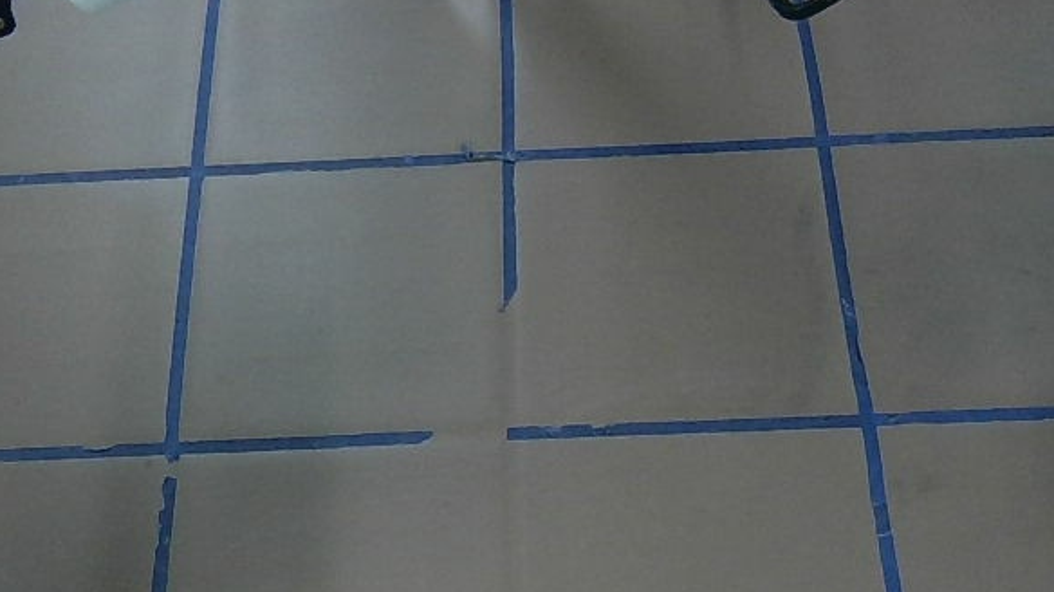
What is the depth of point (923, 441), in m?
0.865
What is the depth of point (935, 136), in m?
0.966
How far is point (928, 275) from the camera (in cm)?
91.7
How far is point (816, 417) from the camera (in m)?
0.874
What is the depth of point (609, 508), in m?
0.860
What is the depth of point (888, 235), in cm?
93.6
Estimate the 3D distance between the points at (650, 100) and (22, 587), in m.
0.595
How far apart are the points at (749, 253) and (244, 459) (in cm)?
39.9
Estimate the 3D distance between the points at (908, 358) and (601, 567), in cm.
27.2
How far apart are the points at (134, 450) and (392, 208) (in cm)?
26.7
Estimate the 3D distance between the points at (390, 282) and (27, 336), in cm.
27.4
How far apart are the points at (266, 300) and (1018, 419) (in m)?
0.543
